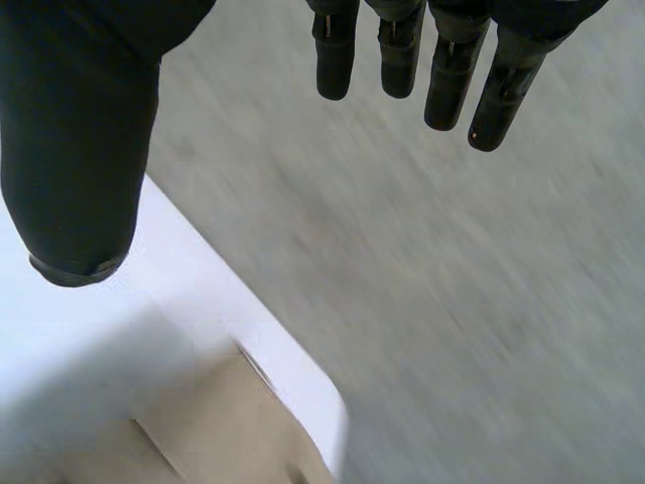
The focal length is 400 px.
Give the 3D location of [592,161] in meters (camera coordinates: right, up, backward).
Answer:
(0.334, 0.094, -0.480)

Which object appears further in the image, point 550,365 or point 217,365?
point 550,365

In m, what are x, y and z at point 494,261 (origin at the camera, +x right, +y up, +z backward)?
(0.236, -0.031, -0.532)

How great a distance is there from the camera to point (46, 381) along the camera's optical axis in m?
0.289

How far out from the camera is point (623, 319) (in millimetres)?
522

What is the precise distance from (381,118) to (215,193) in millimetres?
256

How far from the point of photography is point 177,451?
0.250 metres

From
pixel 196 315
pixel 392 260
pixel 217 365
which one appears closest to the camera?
pixel 217 365

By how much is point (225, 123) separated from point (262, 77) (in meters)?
0.081

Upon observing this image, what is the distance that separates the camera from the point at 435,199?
0.525 metres

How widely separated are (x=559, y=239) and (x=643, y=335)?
0.574 ft

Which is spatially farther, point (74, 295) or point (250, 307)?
point (250, 307)

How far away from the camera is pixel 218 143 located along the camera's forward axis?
55.7 centimetres

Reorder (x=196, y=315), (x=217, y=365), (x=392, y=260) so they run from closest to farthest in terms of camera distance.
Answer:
(x=217, y=365)
(x=196, y=315)
(x=392, y=260)

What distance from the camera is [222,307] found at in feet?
1.699

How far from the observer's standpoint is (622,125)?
465 millimetres

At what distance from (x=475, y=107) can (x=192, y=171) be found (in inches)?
15.36

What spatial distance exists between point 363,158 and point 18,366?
41.8 centimetres

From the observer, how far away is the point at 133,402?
331 millimetres

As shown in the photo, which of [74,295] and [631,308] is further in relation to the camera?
[631,308]

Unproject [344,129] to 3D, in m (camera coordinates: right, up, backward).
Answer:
(0.033, 0.143, -0.522)

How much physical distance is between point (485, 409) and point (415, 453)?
135mm

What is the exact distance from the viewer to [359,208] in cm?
54.6
